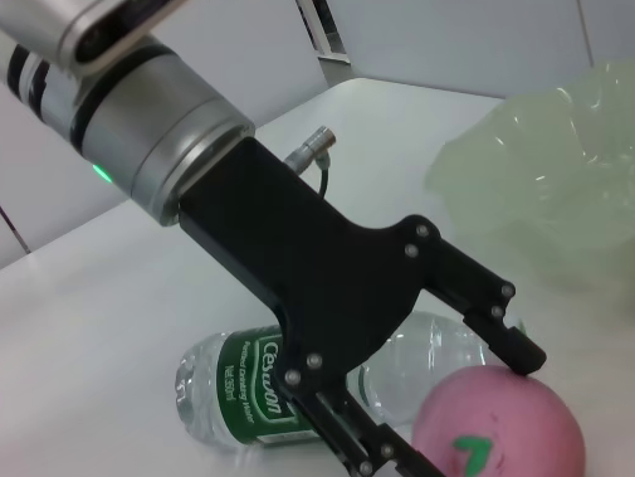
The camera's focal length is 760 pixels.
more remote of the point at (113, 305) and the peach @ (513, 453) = The point at (113, 305)
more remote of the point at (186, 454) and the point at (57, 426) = The point at (57, 426)
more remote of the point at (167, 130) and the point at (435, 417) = The point at (435, 417)
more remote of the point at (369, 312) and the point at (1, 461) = The point at (1, 461)
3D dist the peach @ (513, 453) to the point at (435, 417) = 0.035 m
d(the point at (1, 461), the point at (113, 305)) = 0.170 m
